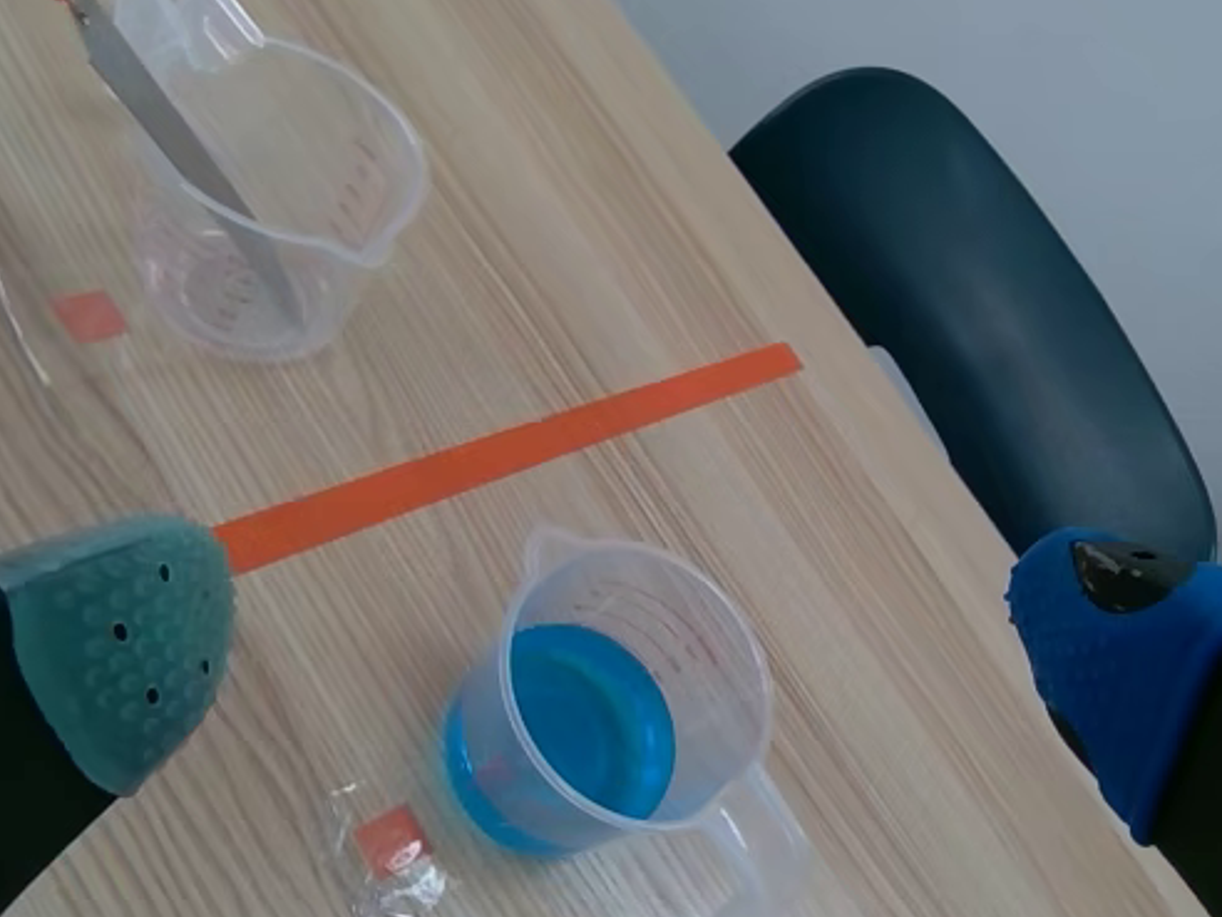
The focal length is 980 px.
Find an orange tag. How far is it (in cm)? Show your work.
Position in the image: (388, 841)
Edges: (364, 856), (420, 829)
Apparent size = √((420 − 364)² + (856 − 829)²) = 62 px
Physical size ≈ 1.9 cm
Depth = focal length × physical size / apparent size = 980 × 1.9 / 62 = 30.0 cm
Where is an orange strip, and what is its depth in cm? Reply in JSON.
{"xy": [329, 515], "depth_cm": 36.1}
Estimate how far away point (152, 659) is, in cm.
9.3
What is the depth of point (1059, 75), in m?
1.08
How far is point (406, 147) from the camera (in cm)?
34.9
